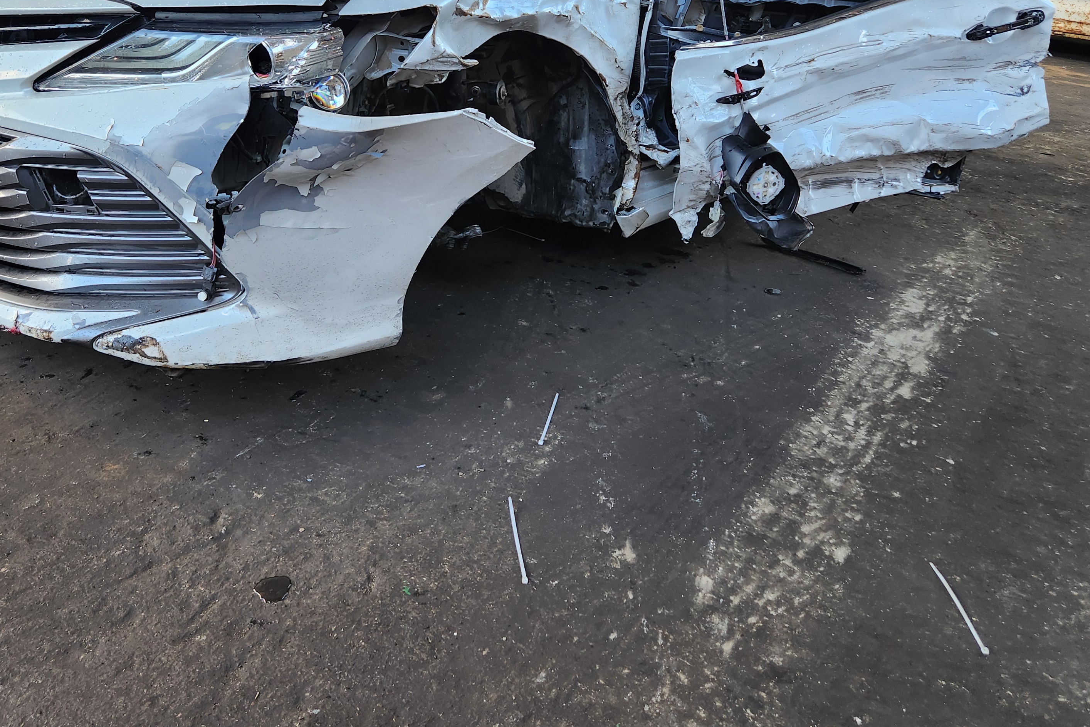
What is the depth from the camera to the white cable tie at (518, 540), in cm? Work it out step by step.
Edge pixels: (508, 496), (526, 584)
Actual size across the line of sight ≈ 13.6 cm
Apparent size = √((526 − 508)² + (584 − 496)²) = 90 px
Focal length ≈ 1020 px
Depth = focal length × actual size / apparent size = 1020 × 13.6 / 90 = 154.1 cm
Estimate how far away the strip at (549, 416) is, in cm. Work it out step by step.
Edge pixels: (558, 394), (540, 445)
Actual size across the line of sight ≈ 10.1 cm
Apparent size = √((558 − 540)² + (445 − 394)²) = 54 px
Depth = focal length × actual size / apparent size = 1020 × 10.1 / 54 = 190.8 cm
